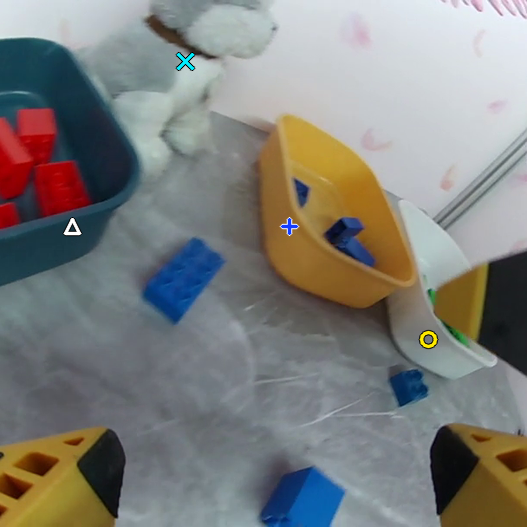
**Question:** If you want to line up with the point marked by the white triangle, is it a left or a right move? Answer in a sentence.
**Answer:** In the photo, the point marked by the white triangle is found to the left of the gripper.

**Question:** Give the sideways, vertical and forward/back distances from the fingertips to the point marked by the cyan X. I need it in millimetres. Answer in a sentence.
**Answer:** From the current fingertip position, the point marked by the cyan X is reached by moving 76 mm to the left, 119 mm up and 240 mm forward.

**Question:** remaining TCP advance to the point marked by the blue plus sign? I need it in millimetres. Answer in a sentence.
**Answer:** Moving straight along its axis, the tool tip reaches the level of the point marked by the blue plus sign after 228 mm.

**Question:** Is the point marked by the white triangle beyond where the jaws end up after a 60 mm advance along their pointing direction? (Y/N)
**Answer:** Y

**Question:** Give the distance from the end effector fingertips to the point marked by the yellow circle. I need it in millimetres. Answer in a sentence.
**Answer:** The distance from the fingertips to the point marked by the yellow circle is 296 mm.

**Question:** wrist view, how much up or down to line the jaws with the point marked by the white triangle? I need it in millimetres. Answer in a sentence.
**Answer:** To bring the jaws onto the point marked by the white triangle vertically in the wrist view, the gripper should travel 26 mm up.

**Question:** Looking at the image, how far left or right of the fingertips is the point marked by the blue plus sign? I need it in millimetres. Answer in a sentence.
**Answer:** In the left-right direction, the point marked by the blue plus sign is displaced from the claw by 7 mm to the right.

